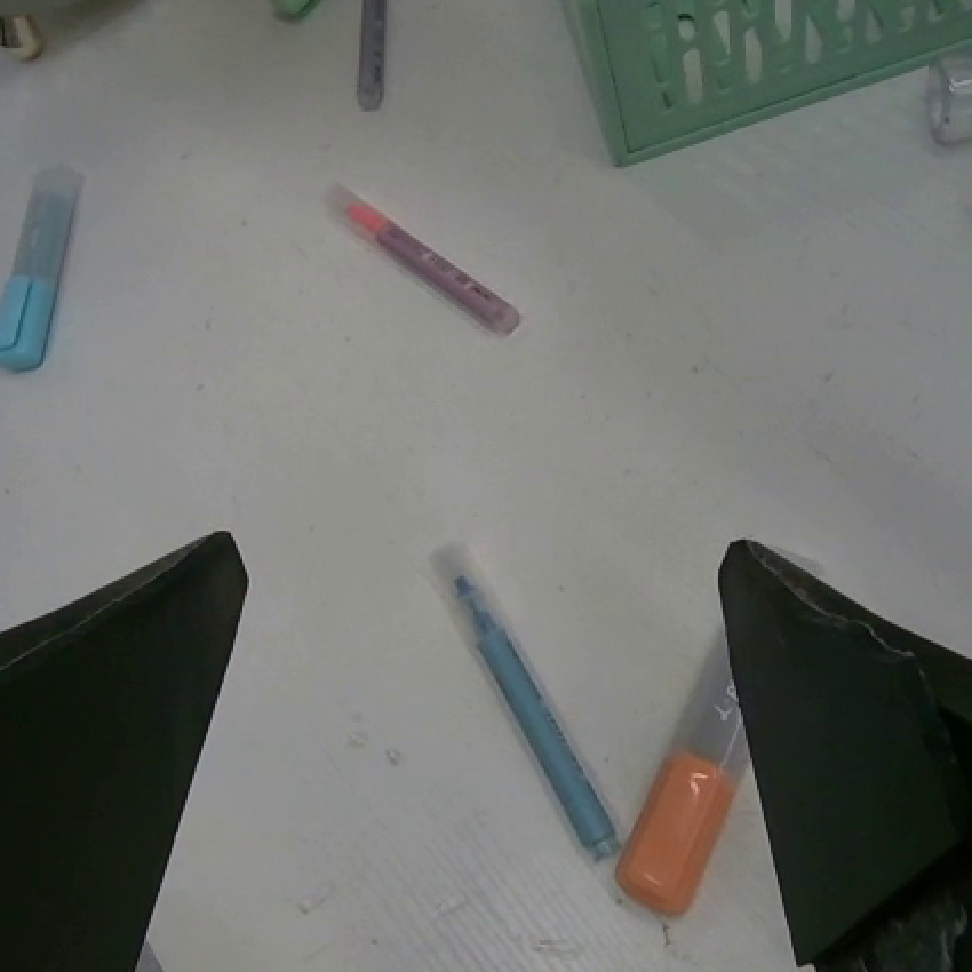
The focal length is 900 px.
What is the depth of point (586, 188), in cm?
38.7
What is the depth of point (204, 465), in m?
0.382
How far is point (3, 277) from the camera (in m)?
0.465
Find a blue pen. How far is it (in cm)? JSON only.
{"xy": [474, 607], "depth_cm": 32.4}
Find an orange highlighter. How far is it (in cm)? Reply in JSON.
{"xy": [671, 842], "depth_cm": 26.5}
